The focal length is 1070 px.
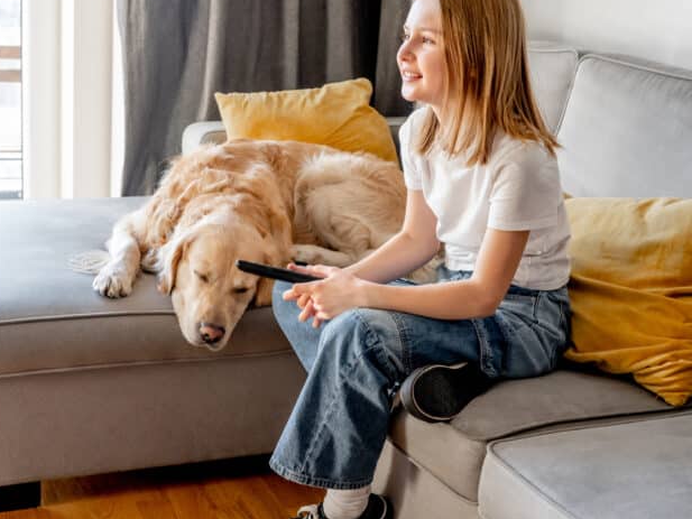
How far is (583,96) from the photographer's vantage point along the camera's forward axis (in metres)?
2.54

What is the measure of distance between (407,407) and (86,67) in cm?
221

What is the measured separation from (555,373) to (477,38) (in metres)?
0.64

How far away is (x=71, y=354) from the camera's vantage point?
7.08ft

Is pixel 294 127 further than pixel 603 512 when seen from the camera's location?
Yes

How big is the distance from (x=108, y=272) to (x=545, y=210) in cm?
95

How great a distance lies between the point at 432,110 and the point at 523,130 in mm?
211

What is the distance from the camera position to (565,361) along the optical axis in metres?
2.07

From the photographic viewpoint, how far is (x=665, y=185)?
2.24 metres

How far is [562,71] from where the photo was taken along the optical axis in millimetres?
2687

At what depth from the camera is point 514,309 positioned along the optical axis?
2001 mm

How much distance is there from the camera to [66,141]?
3.72 meters

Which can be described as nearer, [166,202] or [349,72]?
[166,202]

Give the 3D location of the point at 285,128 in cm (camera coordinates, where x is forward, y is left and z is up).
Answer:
(306, 17, 38)

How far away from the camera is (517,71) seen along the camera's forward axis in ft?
6.37

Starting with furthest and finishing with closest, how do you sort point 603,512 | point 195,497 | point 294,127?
1. point 294,127
2. point 195,497
3. point 603,512

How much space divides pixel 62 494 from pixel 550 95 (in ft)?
4.97

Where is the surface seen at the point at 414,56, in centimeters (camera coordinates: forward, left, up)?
(196, -13, 37)

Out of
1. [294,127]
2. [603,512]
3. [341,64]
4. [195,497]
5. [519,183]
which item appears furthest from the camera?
[341,64]

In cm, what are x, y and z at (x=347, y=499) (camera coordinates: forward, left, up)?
(199, 0, -45)

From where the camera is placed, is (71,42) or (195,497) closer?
(195,497)

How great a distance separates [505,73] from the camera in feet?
6.30

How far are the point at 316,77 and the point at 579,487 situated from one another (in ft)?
7.73
